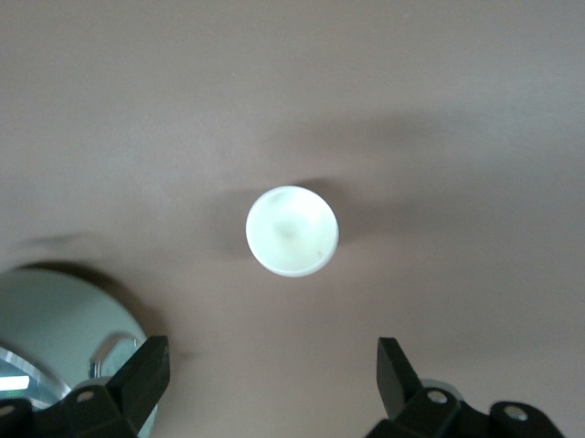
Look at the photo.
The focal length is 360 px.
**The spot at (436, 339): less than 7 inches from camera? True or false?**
False.

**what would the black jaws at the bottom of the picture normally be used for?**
they're used for gripping and picking up objects.

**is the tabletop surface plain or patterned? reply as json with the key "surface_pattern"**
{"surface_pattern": "plain"}

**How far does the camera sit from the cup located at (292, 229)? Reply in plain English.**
Close to 11.8 inches.

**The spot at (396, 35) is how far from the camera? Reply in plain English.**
Somewhere near 13.5 inches.

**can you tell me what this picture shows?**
a small round white cup or bowl sits on a plain greyish surface, with a pale green round object with a metal handle partly in view at the lower left and black gripper fingers at the bottom edge.

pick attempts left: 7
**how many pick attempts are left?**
7 pick attempts

